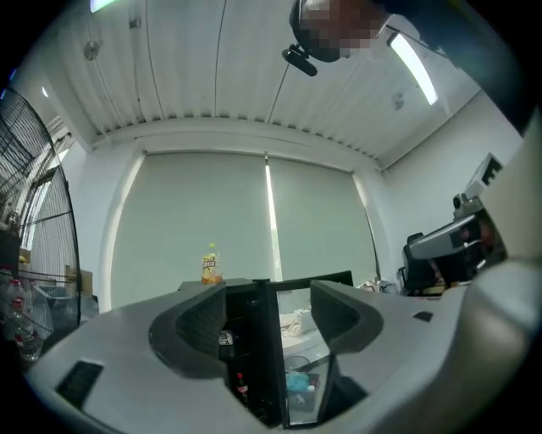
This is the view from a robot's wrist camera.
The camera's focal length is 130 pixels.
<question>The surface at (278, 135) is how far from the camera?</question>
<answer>1.78 m</answer>
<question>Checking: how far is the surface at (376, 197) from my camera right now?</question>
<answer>2.11 m</answer>
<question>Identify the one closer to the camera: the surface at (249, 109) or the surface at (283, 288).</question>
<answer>The surface at (283, 288)</answer>
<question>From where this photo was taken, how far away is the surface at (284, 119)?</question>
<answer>1.68 m</answer>
